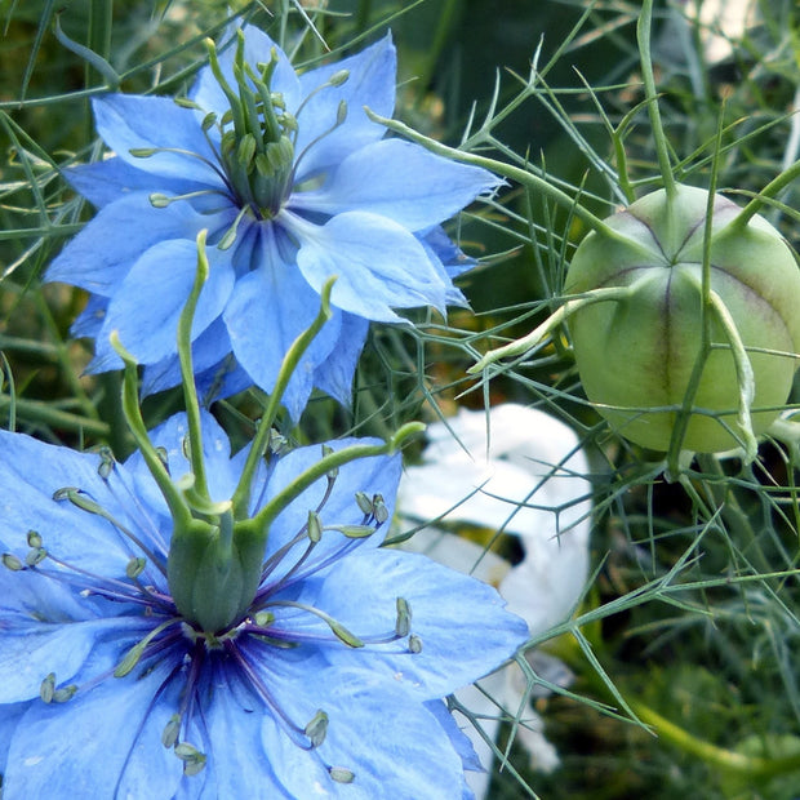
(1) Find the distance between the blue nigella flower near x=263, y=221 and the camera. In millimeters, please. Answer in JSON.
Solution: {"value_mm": 181}
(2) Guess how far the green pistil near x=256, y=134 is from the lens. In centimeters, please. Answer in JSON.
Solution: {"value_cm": 17.4}
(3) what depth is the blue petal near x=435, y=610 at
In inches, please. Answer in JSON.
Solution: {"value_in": 6.2}
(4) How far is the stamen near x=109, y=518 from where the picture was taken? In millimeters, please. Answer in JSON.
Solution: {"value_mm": 156}
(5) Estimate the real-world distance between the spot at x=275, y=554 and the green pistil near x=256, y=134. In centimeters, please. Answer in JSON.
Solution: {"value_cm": 4.1}
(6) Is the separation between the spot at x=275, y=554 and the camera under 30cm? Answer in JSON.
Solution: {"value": true}
